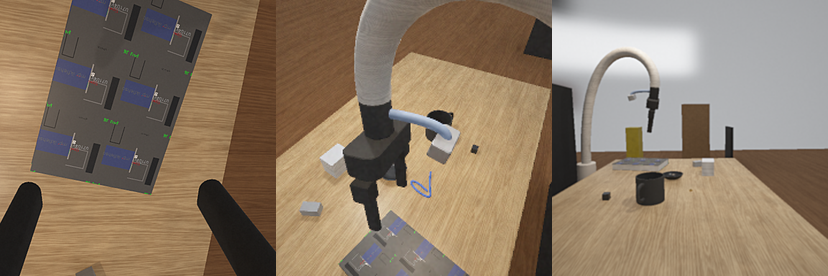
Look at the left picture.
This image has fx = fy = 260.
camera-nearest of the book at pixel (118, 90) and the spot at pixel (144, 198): The book at pixel (118, 90)
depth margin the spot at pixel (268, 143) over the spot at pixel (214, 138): 0.848 meters
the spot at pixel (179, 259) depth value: 0.437 meters
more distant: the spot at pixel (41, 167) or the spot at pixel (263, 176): The spot at pixel (263, 176)
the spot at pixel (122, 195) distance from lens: 0.375 meters
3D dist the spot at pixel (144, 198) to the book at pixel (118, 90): 0.170 meters
